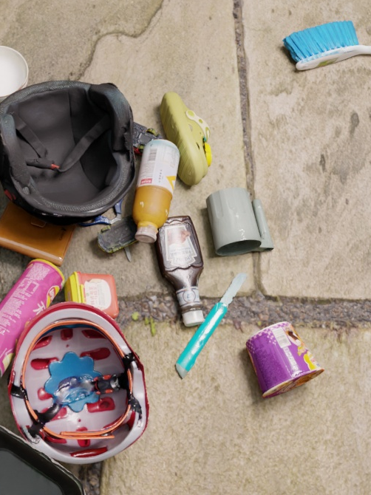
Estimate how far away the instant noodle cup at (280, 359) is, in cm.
113.6
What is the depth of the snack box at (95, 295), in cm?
115.2
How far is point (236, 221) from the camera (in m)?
1.187
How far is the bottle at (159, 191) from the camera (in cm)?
119.6
